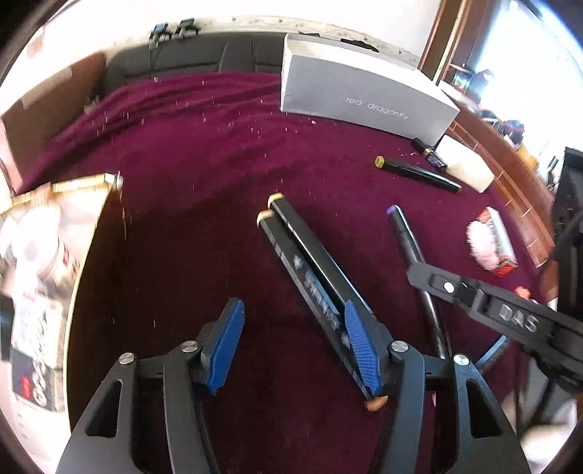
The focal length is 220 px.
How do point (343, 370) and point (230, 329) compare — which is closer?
point (230, 329)

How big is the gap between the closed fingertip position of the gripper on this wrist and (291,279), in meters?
0.018

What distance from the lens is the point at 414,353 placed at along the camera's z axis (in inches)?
2.68

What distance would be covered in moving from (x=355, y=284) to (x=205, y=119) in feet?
0.871

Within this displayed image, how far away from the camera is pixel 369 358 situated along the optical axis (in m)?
0.073

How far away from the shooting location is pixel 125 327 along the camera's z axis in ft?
0.335

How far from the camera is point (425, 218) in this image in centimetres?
20.5

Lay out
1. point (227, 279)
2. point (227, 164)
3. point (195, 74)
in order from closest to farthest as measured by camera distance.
point (227, 279), point (227, 164), point (195, 74)

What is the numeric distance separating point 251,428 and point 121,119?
0.399 m

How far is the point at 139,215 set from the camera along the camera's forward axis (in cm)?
14.7

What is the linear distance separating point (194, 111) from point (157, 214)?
0.657 feet

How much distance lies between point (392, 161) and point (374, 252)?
13.6cm

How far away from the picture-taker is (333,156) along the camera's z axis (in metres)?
0.233

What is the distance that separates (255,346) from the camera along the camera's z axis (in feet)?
0.377

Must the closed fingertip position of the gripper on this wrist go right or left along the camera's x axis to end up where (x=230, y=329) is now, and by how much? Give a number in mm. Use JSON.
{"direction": "left", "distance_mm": 27}

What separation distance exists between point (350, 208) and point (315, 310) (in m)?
0.103

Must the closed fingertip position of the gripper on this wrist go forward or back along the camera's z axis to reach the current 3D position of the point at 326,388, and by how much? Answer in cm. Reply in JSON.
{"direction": "back", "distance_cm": 2.4}

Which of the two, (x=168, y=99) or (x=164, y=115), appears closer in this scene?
(x=164, y=115)

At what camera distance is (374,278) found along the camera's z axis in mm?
153

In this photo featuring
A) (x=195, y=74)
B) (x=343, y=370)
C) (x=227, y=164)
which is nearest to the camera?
(x=343, y=370)

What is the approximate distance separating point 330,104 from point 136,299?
0.319 m

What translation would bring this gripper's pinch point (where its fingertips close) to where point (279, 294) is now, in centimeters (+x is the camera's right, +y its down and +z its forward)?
(-0.8, -0.6, 0.5)

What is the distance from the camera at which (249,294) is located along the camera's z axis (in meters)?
0.132

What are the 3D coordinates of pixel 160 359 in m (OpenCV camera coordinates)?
(-0.053, 0.045, 0.070)

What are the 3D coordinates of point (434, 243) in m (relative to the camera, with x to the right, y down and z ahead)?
(0.137, -0.004, 0.186)

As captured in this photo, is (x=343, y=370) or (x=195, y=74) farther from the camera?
(x=195, y=74)

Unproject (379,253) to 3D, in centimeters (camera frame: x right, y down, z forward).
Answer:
(6.8, 0.5, 16.7)
